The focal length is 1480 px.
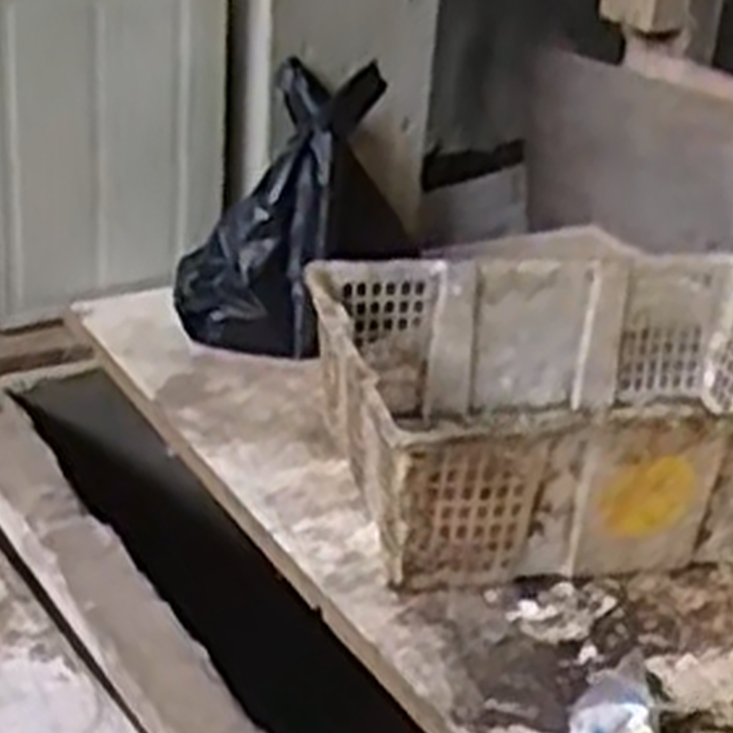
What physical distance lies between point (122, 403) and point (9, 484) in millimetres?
236

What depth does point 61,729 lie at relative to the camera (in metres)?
1.113

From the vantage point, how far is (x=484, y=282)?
1.460m

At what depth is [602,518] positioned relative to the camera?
4.095ft

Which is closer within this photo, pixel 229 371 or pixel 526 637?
pixel 526 637

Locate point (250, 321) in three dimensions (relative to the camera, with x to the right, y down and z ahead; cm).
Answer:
(-12.3, -4.8, 157.5)

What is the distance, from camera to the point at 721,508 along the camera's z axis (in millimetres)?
1287

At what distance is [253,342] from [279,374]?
0.167 ft

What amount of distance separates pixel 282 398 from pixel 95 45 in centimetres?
44.3

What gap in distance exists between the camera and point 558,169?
206.6cm

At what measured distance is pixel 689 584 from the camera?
4.204 feet

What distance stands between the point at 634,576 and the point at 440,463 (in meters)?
0.228

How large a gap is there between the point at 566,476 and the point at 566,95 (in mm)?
874

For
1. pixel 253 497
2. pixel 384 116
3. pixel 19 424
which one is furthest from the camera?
pixel 384 116

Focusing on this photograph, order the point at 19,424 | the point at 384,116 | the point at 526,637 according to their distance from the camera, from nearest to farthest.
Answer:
the point at 526,637, the point at 19,424, the point at 384,116

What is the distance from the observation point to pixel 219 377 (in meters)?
1.541

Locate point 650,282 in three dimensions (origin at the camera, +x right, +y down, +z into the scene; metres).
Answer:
(0.293, -0.087, 1.531)

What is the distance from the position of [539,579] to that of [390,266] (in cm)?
35.3

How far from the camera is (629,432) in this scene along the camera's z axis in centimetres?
120.9

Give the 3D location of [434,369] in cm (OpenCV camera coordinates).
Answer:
(6.9, 0.3, 149.6)

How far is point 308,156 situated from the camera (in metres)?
1.573

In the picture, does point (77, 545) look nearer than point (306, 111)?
Yes
